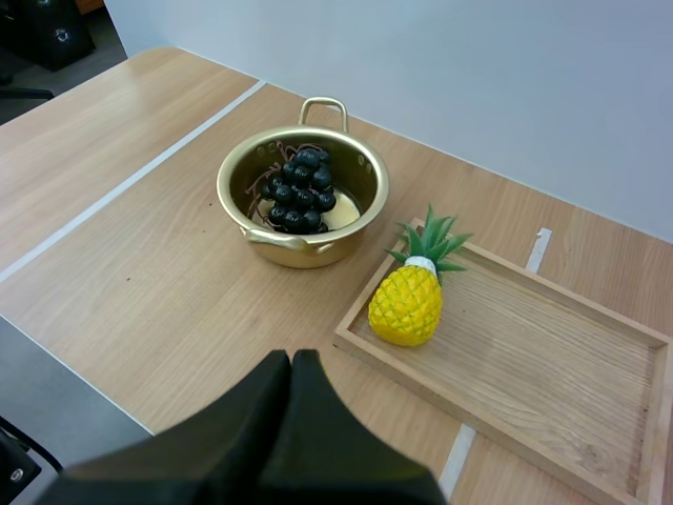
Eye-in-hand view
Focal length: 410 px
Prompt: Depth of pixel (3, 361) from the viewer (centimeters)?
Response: 107.2 cm

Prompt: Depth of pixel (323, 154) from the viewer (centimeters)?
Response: 44.5 cm

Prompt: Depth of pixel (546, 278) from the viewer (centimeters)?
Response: 42.2 cm

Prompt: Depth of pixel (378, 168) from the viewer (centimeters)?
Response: 40.9 cm

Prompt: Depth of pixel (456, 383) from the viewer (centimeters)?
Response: 34.5 cm

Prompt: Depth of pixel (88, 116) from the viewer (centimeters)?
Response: 56.0 cm

